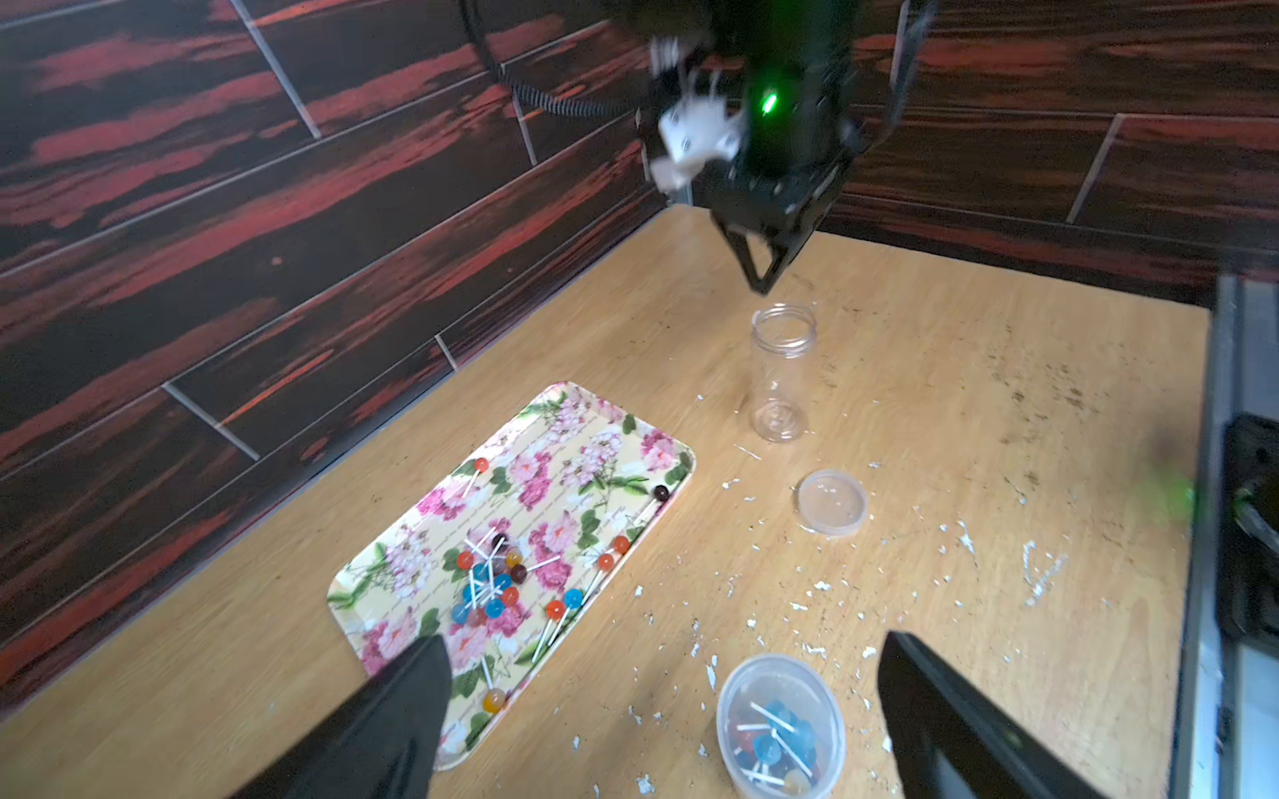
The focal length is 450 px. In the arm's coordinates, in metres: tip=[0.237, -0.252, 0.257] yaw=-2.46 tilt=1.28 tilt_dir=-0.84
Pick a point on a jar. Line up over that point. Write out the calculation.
Jar: at (783, 325)
Going straight down, the gripper lands: below the image
Gap right in the image ≈ 0.089 m
Gap up in the image ≈ 0.274 m
Image right, in the arm's axes = (cos(yaw), sin(yaw)) = (cos(-2.46), sin(-2.46)) = (-0.777, -0.630)
Image up, in the arm's axes = (-sin(yaw), cos(yaw)) = (0.630, -0.777)
Move = gap right × image right + gap up × image up = 0.089 × (-0.777, -0.630) + 0.274 × (0.630, -0.777) = (0.103, -0.269) m
New position = tip + move = (0.237, -0.252) + (0.103, -0.269) = (0.340, -0.521) m
Length of the move = √(0.103² + (-0.269)²) = 0.288 m
Already lined up (within 0.02 m)? 0.288 ≥ 0.02, so no
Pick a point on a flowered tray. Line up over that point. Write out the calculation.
Flowered tray: at (579, 461)
Going straight down, the gripper lands: below the image
Gap right in the image ≈ -0.113 m
Gap up in the image ≈ 0.255 m
Image right, in the arm's axes = (cos(yaw), sin(yaw)) = (cos(-2.46), sin(-2.46)) = (-0.777, -0.630)
Image up, in the arm's axes = (-sin(yaw), cos(yaw)) = (0.630, -0.777)
Move = gap right × image right + gap up × image up = -0.113 × (-0.777, -0.630) + 0.255 × (0.630, -0.777) = (0.248, -0.127) m
New position = tip + move = (0.237, -0.252) + (0.248, -0.127) = (0.485, -0.379) m
Length of the move = √(0.248² + (-0.127)²) = 0.279 m
Already lined up (within 0.02 m)? 0.279 ≥ 0.02, so no
